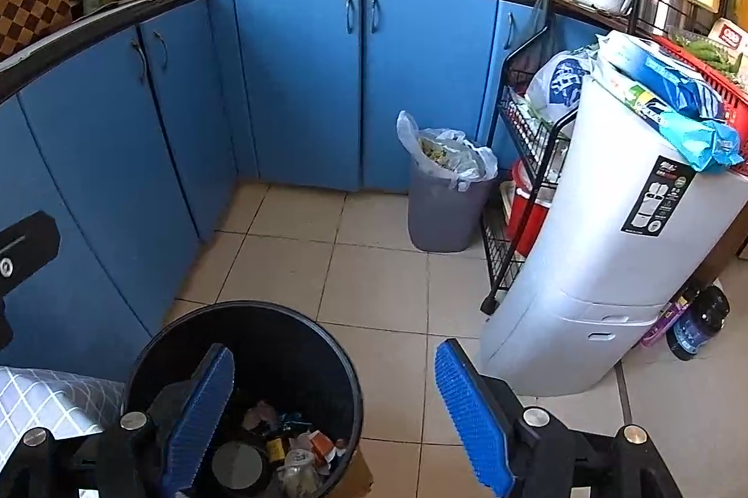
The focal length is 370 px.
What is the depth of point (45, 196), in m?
0.488
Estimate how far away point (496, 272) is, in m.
0.896
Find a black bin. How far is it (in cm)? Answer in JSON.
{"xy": [289, 361], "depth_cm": 42.0}
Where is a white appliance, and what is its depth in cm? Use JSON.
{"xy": [592, 286], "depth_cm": 50.7}
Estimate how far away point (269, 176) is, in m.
1.335
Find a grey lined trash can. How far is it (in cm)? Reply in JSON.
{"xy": [442, 213], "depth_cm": 101.7}
